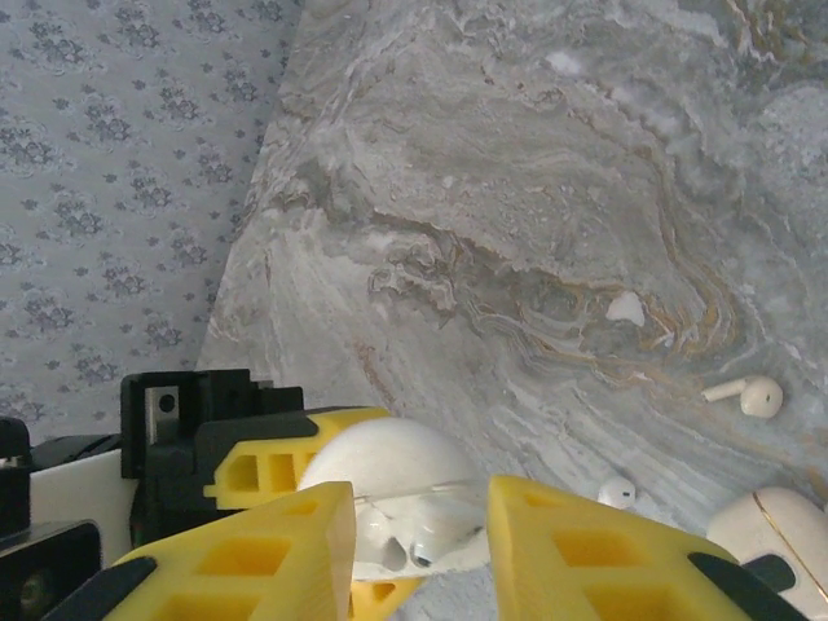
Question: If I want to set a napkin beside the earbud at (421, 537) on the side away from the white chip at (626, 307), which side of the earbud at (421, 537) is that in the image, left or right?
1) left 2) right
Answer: 1

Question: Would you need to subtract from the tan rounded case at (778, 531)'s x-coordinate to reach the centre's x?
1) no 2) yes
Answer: 2

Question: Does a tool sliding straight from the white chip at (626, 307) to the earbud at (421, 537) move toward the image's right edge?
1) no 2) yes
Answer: 1

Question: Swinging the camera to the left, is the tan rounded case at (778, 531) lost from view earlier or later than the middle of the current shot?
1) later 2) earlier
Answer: 2

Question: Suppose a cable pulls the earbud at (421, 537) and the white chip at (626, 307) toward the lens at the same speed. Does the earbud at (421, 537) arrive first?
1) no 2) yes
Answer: 2

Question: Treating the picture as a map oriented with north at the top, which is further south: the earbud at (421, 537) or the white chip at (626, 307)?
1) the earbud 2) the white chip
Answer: 1

